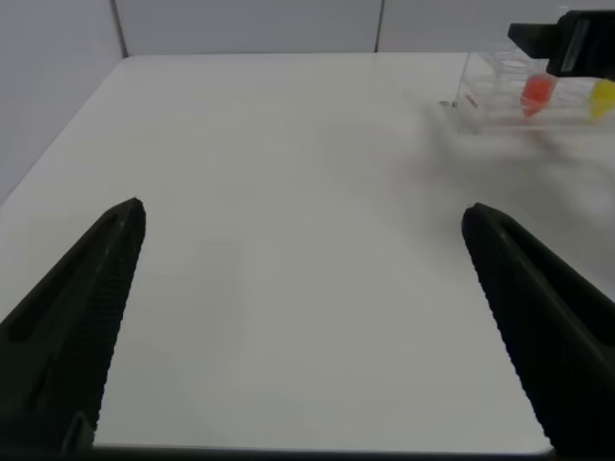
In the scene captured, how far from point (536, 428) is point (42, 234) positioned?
0.373 meters

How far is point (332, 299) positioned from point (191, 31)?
1.637 ft

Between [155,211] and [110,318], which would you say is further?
[155,211]

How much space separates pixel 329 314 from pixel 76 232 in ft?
0.724

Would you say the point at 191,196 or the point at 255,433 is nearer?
the point at 255,433

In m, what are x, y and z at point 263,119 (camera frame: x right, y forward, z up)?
(-0.052, 0.479, 0.129)

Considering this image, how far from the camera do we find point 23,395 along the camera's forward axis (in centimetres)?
5.9

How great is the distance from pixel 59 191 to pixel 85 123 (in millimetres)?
131

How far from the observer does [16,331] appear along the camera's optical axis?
0.229ft

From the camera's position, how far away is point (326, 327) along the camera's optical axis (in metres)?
0.279

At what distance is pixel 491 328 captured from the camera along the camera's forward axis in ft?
0.942

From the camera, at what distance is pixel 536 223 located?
366mm

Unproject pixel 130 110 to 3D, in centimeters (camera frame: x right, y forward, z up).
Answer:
(-21.7, 48.5, 14.7)

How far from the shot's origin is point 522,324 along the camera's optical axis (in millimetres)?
95

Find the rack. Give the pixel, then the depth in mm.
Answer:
(492, 109), 484 mm

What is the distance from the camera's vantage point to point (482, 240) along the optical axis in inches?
4.41

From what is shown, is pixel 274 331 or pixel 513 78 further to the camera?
pixel 513 78

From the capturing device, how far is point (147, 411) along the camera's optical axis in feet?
0.755
